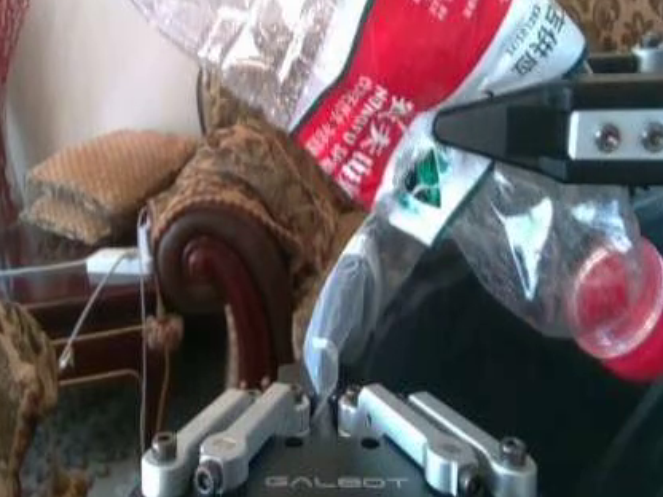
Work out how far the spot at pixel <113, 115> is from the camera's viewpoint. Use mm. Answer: 2021 millimeters
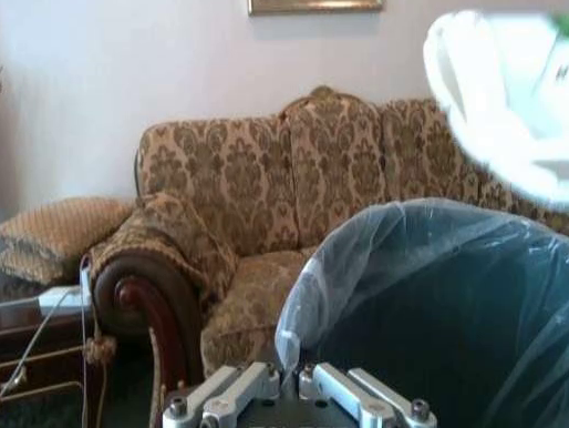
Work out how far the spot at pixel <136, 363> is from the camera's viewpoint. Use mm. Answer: 1258 millimeters
